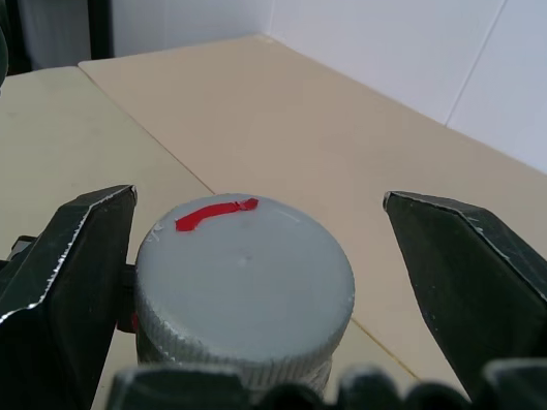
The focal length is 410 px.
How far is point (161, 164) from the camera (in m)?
0.44
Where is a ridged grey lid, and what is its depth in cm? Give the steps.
Location: (249, 290)
Edges: (137, 257), (350, 314)
Size in pixels = sqrt((350 - 137)^2 + (314 - 257)^2) = 220 px
Actual size ≈ 4.3 cm
Distance = focal length * actual size / size in pixels = 410 * 4.3 / 220 = 8.0 cm
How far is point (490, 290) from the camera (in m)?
0.07
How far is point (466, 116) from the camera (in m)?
0.61
